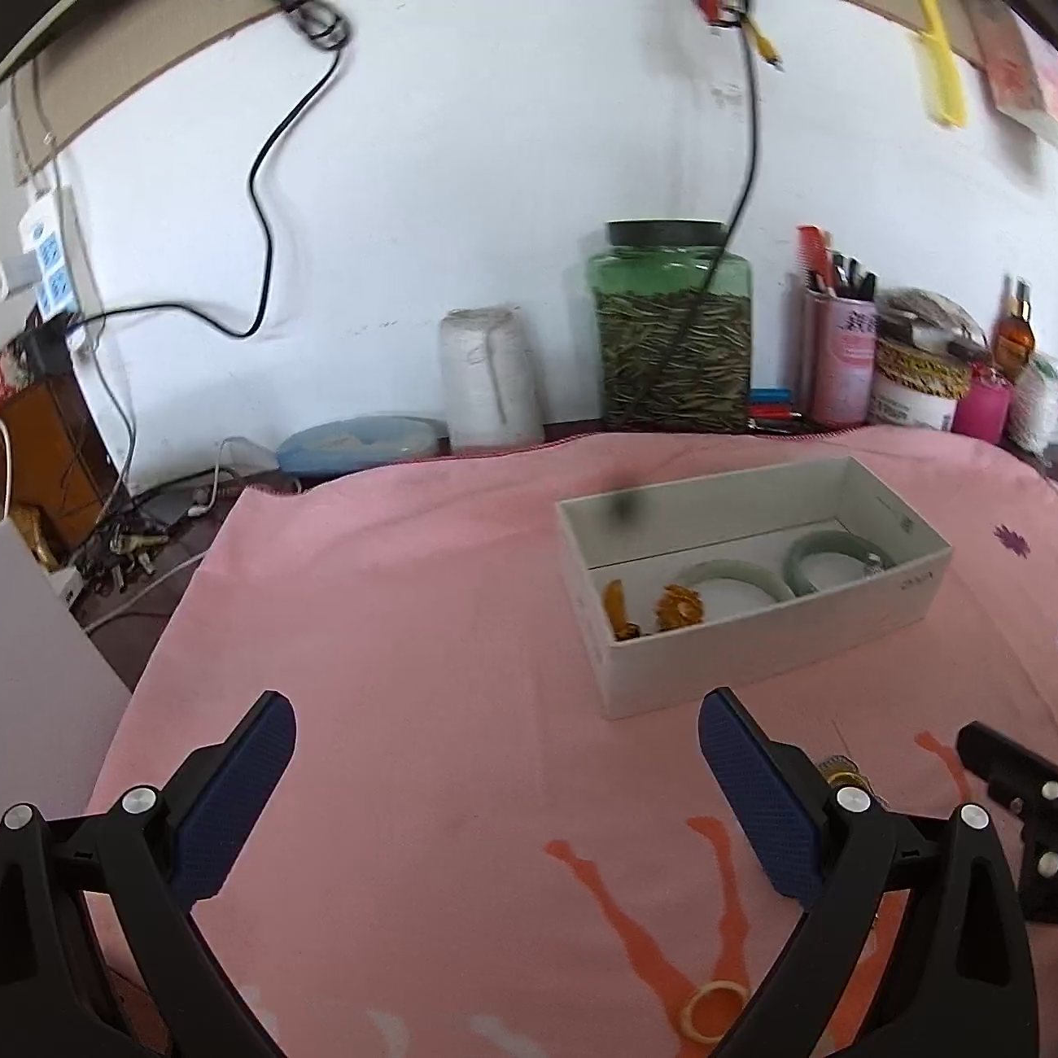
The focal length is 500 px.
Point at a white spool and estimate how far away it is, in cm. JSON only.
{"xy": [489, 383], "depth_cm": 33.9}
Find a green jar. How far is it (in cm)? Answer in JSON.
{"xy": [648, 281], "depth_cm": 28.6}
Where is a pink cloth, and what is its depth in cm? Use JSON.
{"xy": [476, 865], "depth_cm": 15.2}
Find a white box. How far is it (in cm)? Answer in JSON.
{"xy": [747, 516], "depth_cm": 25.3}
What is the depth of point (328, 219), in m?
0.32
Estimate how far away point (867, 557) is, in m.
0.23
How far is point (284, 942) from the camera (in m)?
0.13
